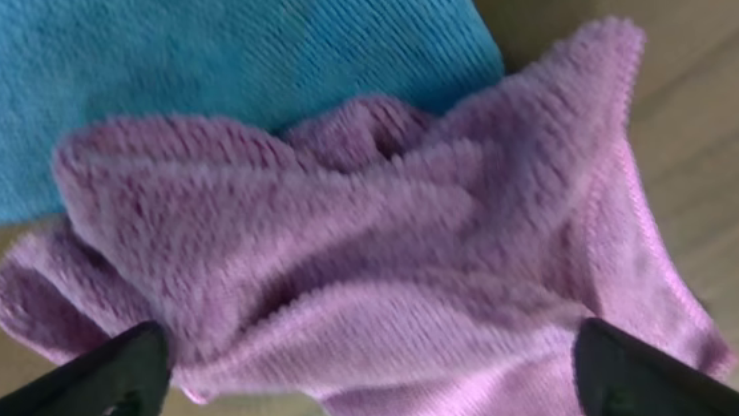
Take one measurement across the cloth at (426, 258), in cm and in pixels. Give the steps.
Physical span ~ 19.4 cm
Opposite edges: (21, 342), (648, 213)
Span in pixels = sqrt((648 - 21)**2 + (342 - 213)**2) = 640 px
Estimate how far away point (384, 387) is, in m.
0.168
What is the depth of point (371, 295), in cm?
9.7
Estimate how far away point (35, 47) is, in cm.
8.6
